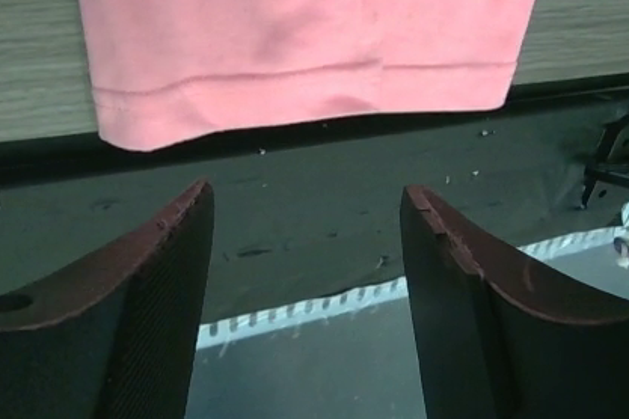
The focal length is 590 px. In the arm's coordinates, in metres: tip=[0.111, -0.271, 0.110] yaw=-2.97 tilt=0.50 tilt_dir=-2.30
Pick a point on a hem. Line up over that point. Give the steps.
Hem: at (293, 86)
Spot straight below the gripper: (211, 45)
Offset right in the picture: about 0.029 m
Offset up in the picture: about -0.019 m
Picture right, in the arm's axes = (cos(yaw), sin(yaw)) = (cos(-2.97), sin(-2.97)) = (-0.985, -0.171)
Picture up, in the arm's axes = (-sin(yaw), cos(yaw)) = (0.171, -0.985)
Move = offset right * picture right + offset up * picture up = 0.029 * (-0.985, -0.171) + (-0.019) * (0.171, -0.985) = (-0.032, 0.014) m
Target = tip + move = (0.111, -0.271) + (-0.032, 0.014) = (0.079, -0.257) m
Distance to move = sqrt((-0.032)^2 + 0.014^2) = 0.035 m
Lined up to begin with (within 0.02 m)? 0.035 >= 0.02, so no
